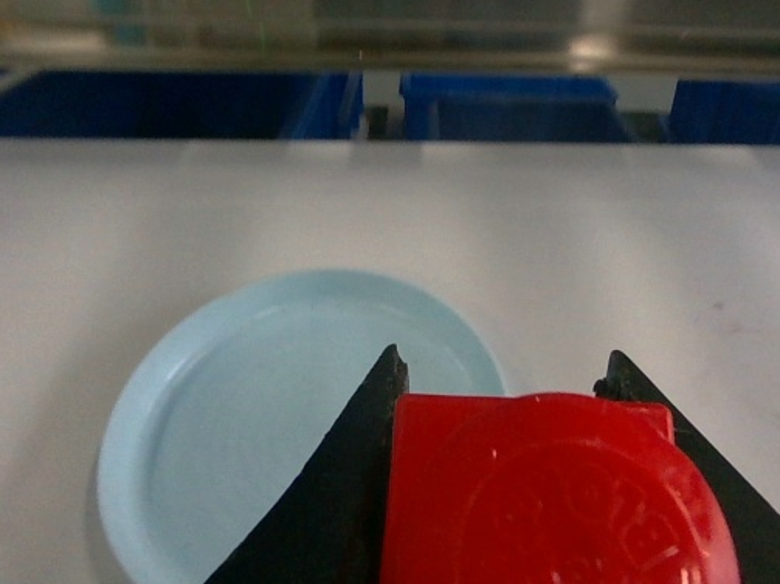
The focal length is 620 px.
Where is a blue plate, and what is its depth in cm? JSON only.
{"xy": [234, 431], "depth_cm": 29.8}
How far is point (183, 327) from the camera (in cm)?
31.9
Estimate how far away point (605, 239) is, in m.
0.421
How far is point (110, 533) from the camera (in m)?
0.246
